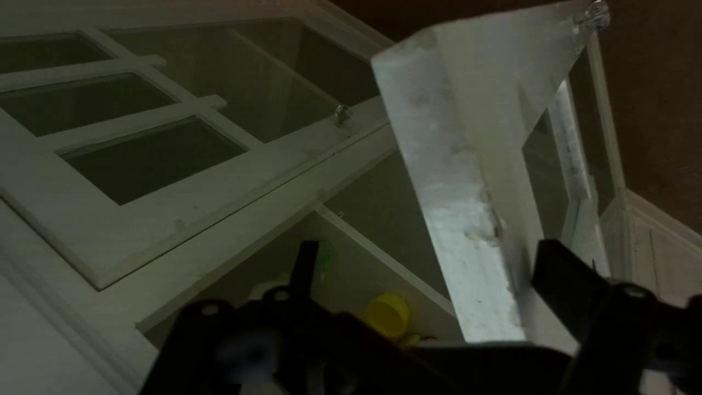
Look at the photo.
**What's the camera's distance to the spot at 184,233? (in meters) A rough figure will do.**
0.41

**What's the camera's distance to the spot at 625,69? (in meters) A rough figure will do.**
0.90

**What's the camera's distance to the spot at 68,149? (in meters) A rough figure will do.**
0.44

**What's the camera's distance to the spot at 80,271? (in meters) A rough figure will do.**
0.35

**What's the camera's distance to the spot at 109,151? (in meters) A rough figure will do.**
0.46

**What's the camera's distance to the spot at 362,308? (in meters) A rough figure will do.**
0.60

